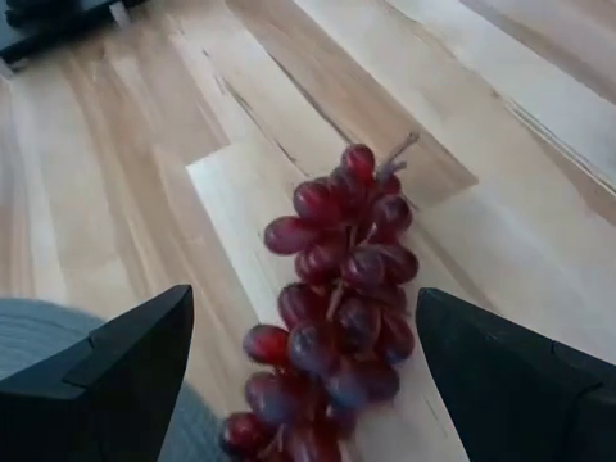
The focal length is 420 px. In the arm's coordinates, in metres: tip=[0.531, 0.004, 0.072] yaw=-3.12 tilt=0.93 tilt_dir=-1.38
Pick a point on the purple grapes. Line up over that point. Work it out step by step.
Purple grapes: pixel (340, 302)
Going straight down, the gripper lands at: (331, 351)
Offset right in the image ≈ 0.004 m
Offset up in the image ≈ 0.021 m
Image right, in the arm's axes = (cos(yaw), sin(yaw)) = (cos(-3.12), sin(-3.12)) = (-1.000, -0.022)
Image up, in the arm's axes = (-sin(yaw), cos(yaw)) = (0.022, -1.000)
Move = offset right × image right + offset up × image up = 0.004 × (-1.000, -0.022) + 0.021 × (0.022, -1.000) = (-0.004, -0.021) m
Goal = tip + move = (0.531, 0.004) + (-0.004, -0.021) = (0.527, -0.017) m
Distance to move = √((-0.004)² + (-0.021)²) = 0.021 m
Lined up to begin with (within 0.02 m)? 0.021 ≥ 0.02, so no
